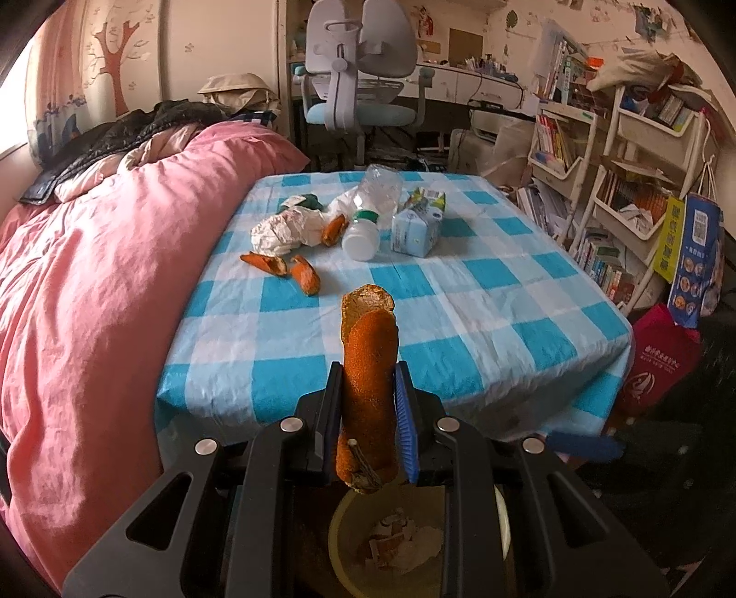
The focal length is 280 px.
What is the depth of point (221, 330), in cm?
22.3
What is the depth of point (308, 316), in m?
0.243
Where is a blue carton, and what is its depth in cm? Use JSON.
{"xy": [417, 223], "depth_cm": 29.6}
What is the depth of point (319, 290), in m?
0.271
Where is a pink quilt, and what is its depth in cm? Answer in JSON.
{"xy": [136, 252], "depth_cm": 23.9}
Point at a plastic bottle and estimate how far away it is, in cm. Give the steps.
Position in the image: (376, 196)
Opposite edges: (355, 209), (391, 219)
Size in the image = sqrt((391 - 355)^2 + (219 - 209)^2) = 37 px
Real size ≈ 4.3 cm
Depth = focal length * real size / size in the image = 280 * 4.3 / 37 = 32.5 cm
